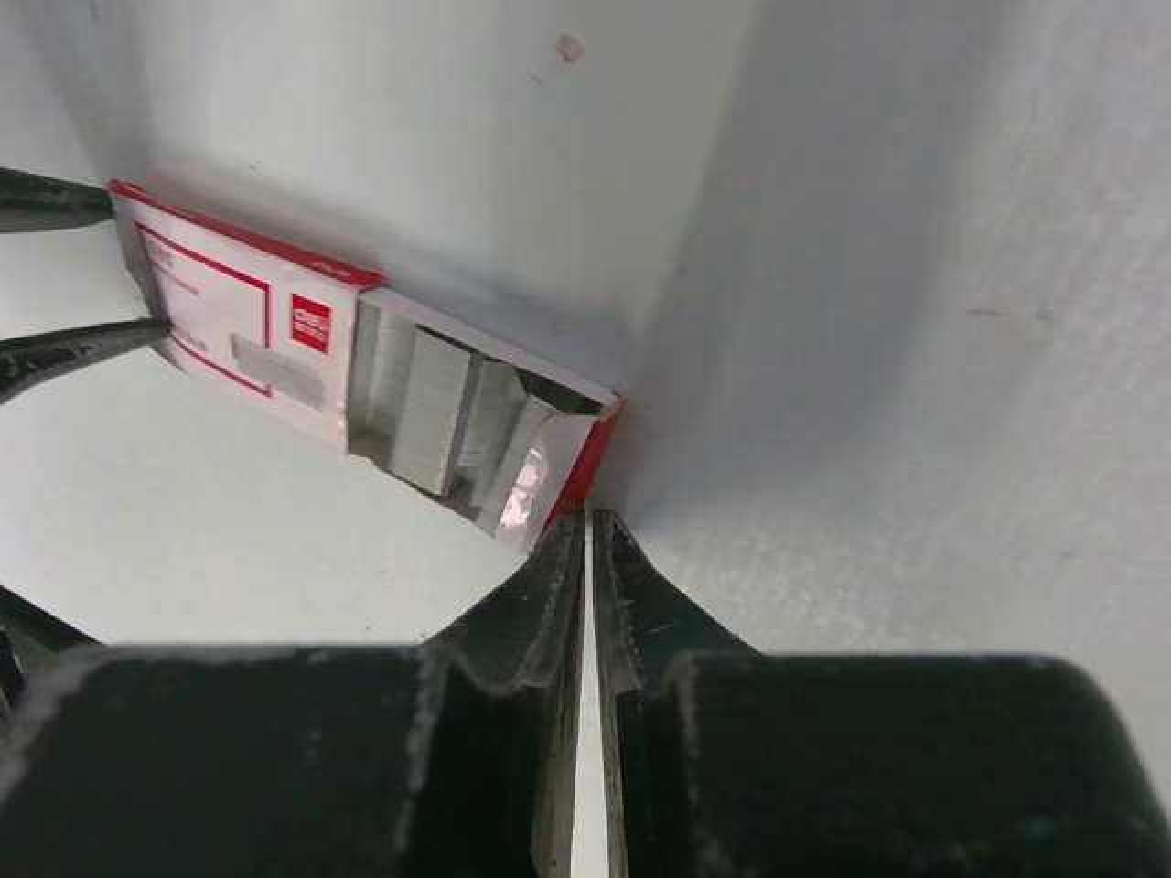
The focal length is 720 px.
distance from camera to the box: 13.7 centimeters
the box len: 11.2 centimeters
